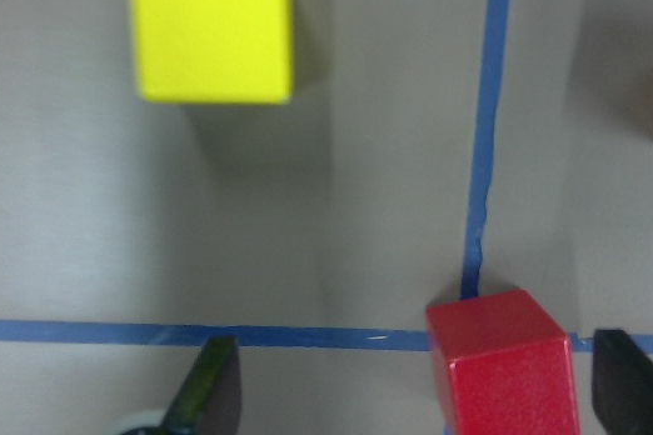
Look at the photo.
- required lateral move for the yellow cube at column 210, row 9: Left
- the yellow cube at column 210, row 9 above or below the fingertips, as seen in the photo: Above
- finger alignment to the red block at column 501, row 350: 38 millimeters right, 31 millimeters down
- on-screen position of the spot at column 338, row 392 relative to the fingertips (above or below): Below
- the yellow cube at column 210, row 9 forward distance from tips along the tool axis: 44 millimeters
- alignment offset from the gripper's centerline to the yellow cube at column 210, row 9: 65 millimeters left, 96 millimeters up
